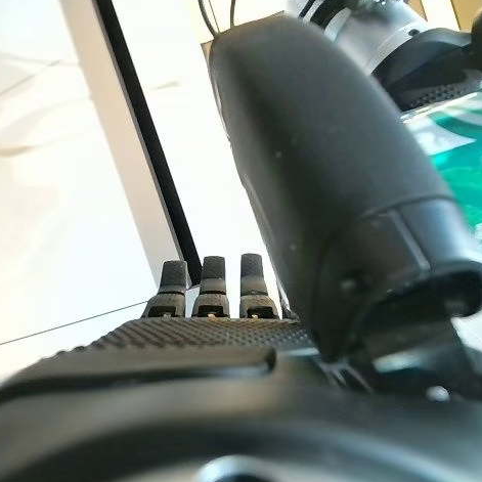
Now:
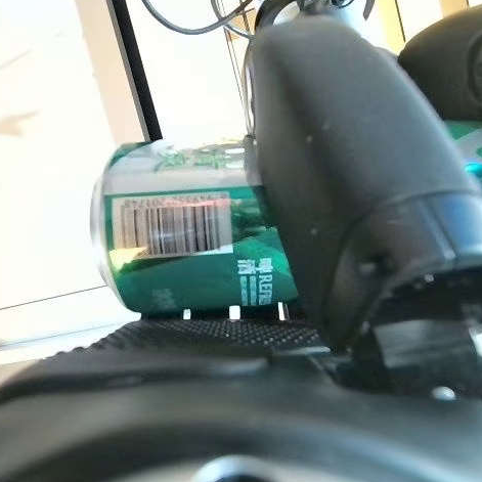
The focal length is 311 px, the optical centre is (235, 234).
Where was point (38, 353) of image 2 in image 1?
hidden
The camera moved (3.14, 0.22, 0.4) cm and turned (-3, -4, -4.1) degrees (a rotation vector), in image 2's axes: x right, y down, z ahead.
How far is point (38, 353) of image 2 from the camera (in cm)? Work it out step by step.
Same point in image 1: hidden, so can't triangulate
Estimated depth ≈ 38.9 cm
